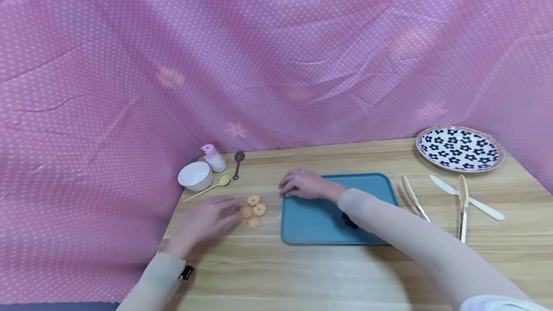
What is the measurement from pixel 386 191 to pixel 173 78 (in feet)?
2.20

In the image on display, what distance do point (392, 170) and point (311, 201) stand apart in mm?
266

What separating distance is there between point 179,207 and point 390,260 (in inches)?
24.57

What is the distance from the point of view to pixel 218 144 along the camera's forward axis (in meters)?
0.78

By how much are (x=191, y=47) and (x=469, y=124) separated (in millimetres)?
853

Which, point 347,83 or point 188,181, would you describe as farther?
point 188,181

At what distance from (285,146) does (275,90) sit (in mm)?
259

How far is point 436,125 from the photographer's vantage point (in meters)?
0.66

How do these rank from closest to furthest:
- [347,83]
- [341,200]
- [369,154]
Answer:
1. [341,200]
2. [347,83]
3. [369,154]

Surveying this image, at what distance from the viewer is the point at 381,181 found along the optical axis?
1.932ft

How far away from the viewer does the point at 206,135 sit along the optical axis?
0.74 meters

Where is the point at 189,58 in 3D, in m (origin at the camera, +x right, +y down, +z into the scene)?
(-0.214, -0.255, 0.491)

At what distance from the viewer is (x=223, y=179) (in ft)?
2.36

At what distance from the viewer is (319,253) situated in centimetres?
50.2

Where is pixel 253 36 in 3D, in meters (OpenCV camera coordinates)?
(-0.059, -0.288, 0.451)

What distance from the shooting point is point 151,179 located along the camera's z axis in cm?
59.6

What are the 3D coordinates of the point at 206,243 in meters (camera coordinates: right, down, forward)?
(-0.204, 0.269, 0.576)

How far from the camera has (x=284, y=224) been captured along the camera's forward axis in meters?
0.56

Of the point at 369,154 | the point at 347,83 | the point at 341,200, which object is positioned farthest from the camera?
the point at 369,154

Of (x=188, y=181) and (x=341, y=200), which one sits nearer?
(x=341, y=200)

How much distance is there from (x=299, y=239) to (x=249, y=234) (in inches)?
5.43

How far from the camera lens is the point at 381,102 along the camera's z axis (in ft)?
1.94
